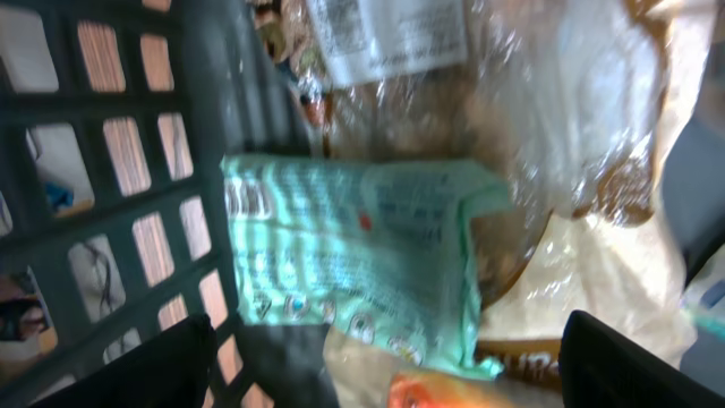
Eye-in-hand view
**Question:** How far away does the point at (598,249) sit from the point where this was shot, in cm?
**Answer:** Around 13.3cm.

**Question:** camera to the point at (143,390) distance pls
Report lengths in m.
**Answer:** 0.072m or so.

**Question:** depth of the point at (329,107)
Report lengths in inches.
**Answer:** About 5.1in.

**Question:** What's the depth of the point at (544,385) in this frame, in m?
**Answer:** Roughly 0.141m from the viewpoint.

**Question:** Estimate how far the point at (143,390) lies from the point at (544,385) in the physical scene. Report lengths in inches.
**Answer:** Roughly 5.4in.

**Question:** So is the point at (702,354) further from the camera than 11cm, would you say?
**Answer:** yes

